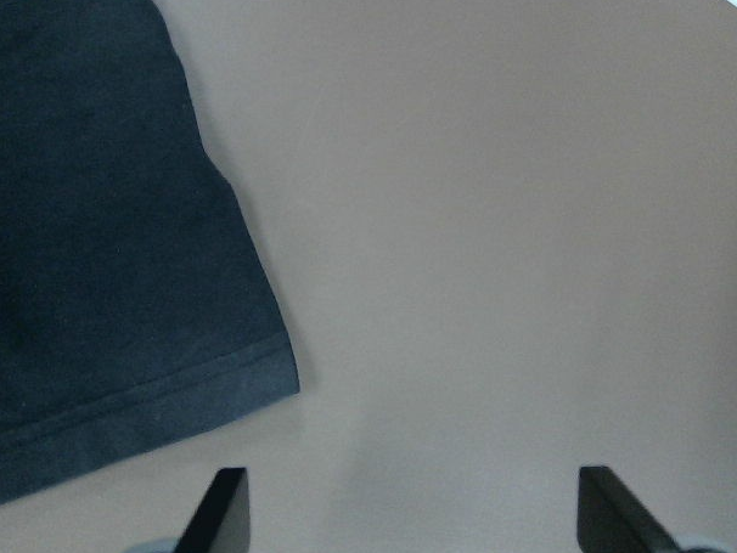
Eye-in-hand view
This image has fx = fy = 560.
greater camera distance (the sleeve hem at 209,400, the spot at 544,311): the spot at 544,311
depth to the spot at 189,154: 276 mm
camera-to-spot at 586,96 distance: 377 mm
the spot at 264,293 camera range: 263 mm
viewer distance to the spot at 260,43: 314 mm
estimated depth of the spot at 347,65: 327 mm
